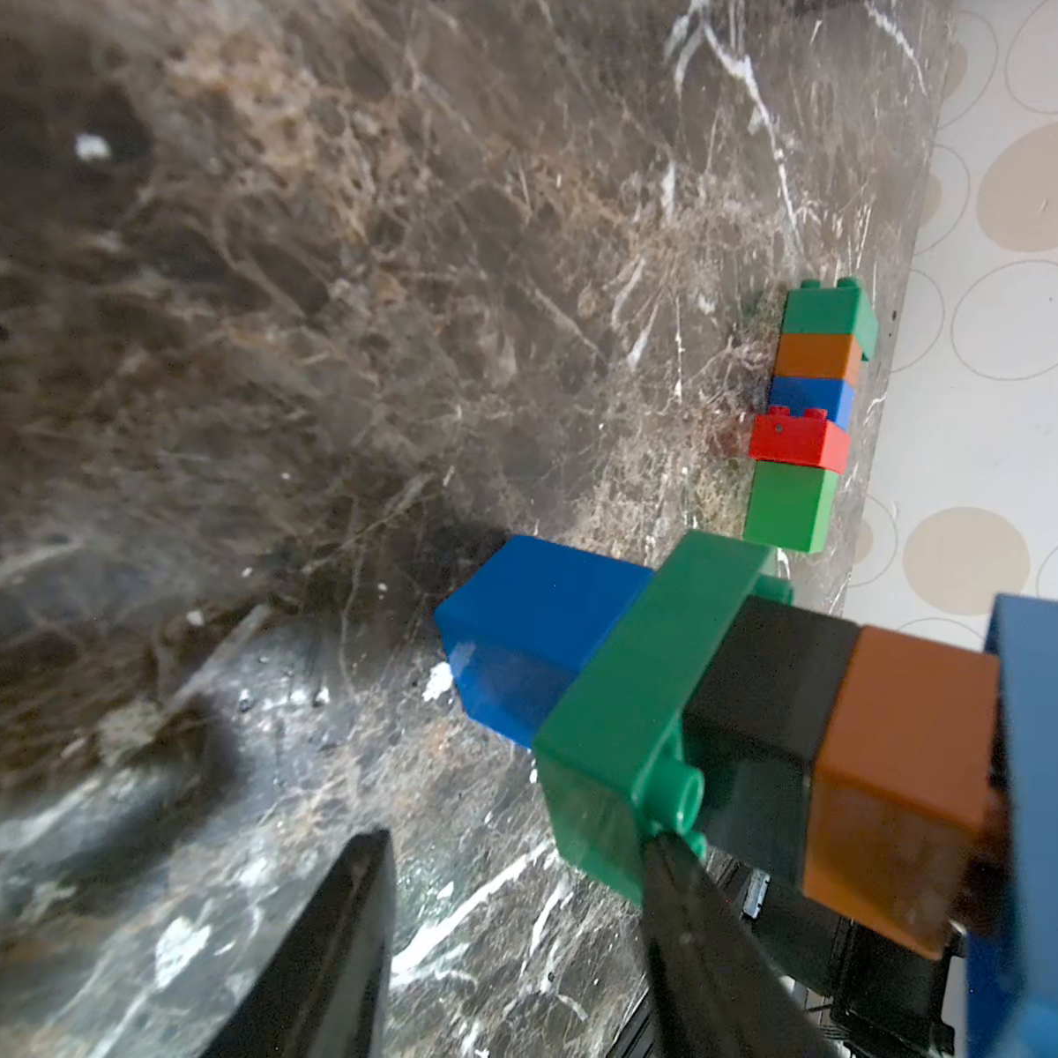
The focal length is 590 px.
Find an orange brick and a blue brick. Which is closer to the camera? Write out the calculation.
Orange brick: at (899, 802), depth ~ 7.9 cm
Blue brick: at (529, 619), depth ~ 12.3 cm
Compare the depths: 7.9 < 12.3
Closer to the camera: orange brick
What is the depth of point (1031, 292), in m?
0.572
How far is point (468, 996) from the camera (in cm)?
17.3
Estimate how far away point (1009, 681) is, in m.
0.088
